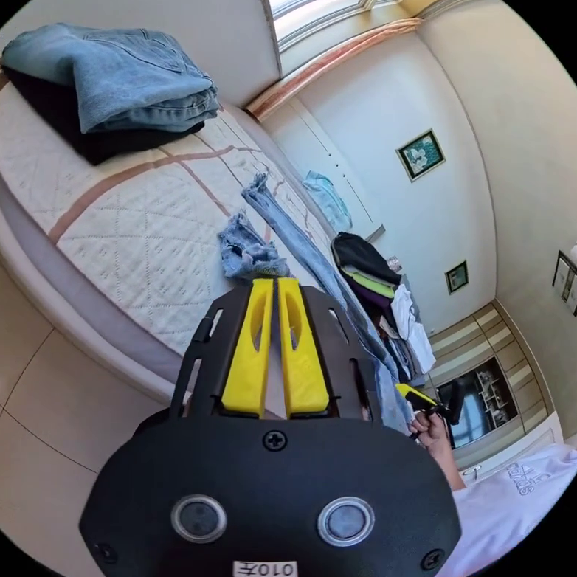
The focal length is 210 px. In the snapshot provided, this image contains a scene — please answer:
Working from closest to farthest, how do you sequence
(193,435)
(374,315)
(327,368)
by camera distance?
1. (193,435)
2. (327,368)
3. (374,315)

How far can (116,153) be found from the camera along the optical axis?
186 millimetres

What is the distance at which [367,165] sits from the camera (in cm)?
262.8

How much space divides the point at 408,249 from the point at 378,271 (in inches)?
111.51

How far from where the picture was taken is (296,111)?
219.7cm

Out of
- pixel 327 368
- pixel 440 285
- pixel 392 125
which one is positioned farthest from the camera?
pixel 440 285

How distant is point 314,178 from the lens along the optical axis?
264.3 cm

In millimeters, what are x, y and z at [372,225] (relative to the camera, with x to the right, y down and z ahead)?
(1408, -1020, 3202)

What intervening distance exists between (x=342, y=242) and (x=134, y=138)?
4.415 feet

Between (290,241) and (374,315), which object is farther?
(374,315)

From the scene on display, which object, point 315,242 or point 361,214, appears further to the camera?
point 361,214

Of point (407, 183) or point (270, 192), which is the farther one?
point (407, 183)

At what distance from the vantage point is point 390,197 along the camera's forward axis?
113.69 inches

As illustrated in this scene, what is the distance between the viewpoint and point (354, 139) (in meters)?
2.410

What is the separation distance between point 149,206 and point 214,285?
0.141 m

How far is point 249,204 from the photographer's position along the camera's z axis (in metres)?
0.513

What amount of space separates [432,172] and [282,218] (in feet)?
10.929

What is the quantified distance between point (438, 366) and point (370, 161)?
16.920 feet

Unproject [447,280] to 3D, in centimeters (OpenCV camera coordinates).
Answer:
(345.5, -14.3, 379.1)

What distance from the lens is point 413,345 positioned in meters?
1.352

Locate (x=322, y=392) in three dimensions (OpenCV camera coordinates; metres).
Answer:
(0.012, 0.036, 0.068)

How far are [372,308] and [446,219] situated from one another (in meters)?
3.069

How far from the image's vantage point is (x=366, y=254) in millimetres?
1341
